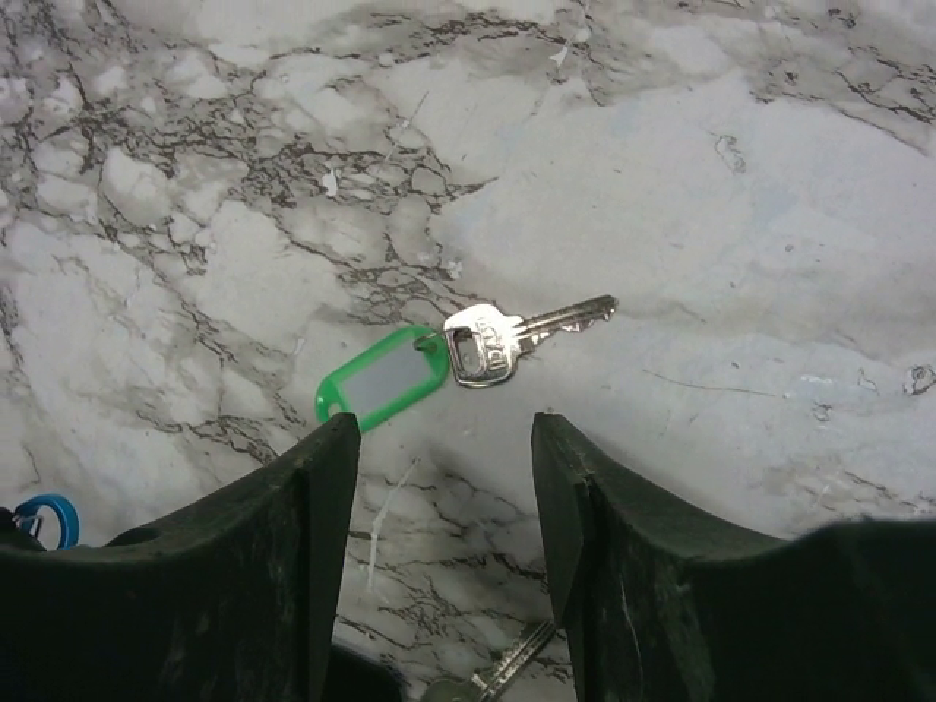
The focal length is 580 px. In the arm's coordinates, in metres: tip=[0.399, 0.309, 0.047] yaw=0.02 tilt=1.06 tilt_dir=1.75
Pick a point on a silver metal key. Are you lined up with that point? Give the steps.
Silver metal key: at (502, 337)
Spot straight below the gripper: (472, 427)
Error right in the picture ~ 0.010 m
Error up in the picture ~ 0.027 m
Picture right, in the arm's axes = (cos(yaw), sin(yaw)) = (cos(0.02), sin(0.02)) = (1.000, 0.020)
Picture up, in the arm's axes = (-sin(yaw), cos(yaw)) = (-0.020, 1.000)
Move = error right * picture right + error up * picture up = 0.010 * (1.000, 0.020) + 0.027 * (-0.020, 1.000) = (0.009, 0.027) m
New position = tip + move = (0.399, 0.309) + (0.009, 0.027) = (0.408, 0.336) m
Length of the move = sqrt(0.009**2 + 0.027**2) = 0.028 m
Lined up (within 0.02 m)? 0.028 >= 0.02, so no
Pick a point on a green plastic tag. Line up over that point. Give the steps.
Green plastic tag: at (391, 376)
Spot straight below the gripper: (472, 427)
Error right in the picture ~ -0.026 m
Error up in the picture ~ 0.016 m
Picture right, in the arm's axes = (cos(yaw), sin(yaw)) = (cos(0.02), sin(0.02)) = (1.000, 0.020)
Picture up, in the arm's axes = (-sin(yaw), cos(yaw)) = (-0.020, 1.000)
Move = error right * picture right + error up * picture up = -0.026 * (1.000, 0.020) + 0.016 * (-0.020, 1.000) = (-0.026, 0.015) m
New position = tip + move = (0.399, 0.309) + (-0.026, 0.015) = (0.373, 0.324) m
Length of the move = sqrt((-0.026)**2 + 0.015**2) = 0.030 m
Lined up to begin with (within 0.02 m)? 0.030 >= 0.02, so no
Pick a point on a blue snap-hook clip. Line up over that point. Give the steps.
Blue snap-hook clip: at (27, 512)
Spot straight below the gripper: (472, 427)
Error right in the picture ~ -0.141 m
Error up in the picture ~ -0.026 m
Picture right, in the arm's axes = (cos(yaw), sin(yaw)) = (cos(0.02), sin(0.02)) = (1.000, 0.020)
Picture up, in the arm's axes = (-sin(yaw), cos(yaw)) = (-0.020, 1.000)
Move = error right * picture right + error up * picture up = -0.141 * (1.000, 0.020) + (-0.026) * (-0.020, 1.000) = (-0.140, -0.029) m
New position = tip + move = (0.399, 0.309) + (-0.140, -0.029) = (0.259, 0.280) m
Length of the move = sqrt((-0.140)**2 + (-0.029)**2) = 0.143 m
Lined up to begin with (within 0.02 m)? 0.143 >= 0.02, so no
